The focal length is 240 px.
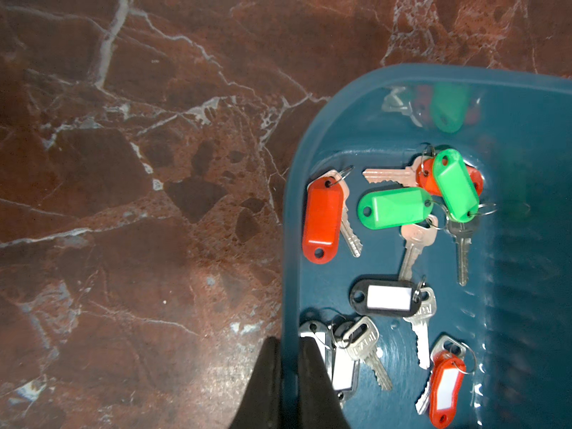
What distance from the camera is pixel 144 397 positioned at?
0.14 metres

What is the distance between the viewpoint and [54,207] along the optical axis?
0.13 metres

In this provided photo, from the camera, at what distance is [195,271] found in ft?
0.46

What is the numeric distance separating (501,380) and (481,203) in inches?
4.41

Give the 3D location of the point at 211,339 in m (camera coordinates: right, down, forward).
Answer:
(-0.044, 0.069, 0.143)

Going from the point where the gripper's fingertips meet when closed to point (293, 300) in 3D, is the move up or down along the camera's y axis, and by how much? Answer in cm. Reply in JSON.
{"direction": "up", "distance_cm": 2.3}

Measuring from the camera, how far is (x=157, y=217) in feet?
0.44

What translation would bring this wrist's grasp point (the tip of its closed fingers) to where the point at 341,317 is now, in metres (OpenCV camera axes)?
(0.033, 0.011, 0.056)

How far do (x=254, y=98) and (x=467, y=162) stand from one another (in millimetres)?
145

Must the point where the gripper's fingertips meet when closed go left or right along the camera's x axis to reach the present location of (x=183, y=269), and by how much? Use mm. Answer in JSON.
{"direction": "left", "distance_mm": 60}

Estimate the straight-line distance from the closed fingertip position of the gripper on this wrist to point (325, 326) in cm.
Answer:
5.9

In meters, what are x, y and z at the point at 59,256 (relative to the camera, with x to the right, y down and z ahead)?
(-0.119, 0.021, 0.129)

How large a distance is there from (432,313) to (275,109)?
160mm

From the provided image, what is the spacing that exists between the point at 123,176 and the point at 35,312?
8.0cm

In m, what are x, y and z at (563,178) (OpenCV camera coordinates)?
(0.154, -0.019, 0.130)

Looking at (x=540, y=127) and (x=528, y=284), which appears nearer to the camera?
(x=540, y=127)

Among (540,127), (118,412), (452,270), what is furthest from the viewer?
(452,270)

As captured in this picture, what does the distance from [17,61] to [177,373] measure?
0.17 meters

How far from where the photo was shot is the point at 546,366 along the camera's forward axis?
0.14 meters

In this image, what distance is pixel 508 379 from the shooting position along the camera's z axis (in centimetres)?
15.6

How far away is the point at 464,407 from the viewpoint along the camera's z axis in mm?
169

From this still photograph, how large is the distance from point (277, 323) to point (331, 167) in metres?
0.10

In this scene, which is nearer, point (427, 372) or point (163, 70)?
point (163, 70)

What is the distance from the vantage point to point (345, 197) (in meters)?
0.15

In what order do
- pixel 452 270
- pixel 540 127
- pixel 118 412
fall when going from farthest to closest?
1. pixel 452 270
2. pixel 118 412
3. pixel 540 127

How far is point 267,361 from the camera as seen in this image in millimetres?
79
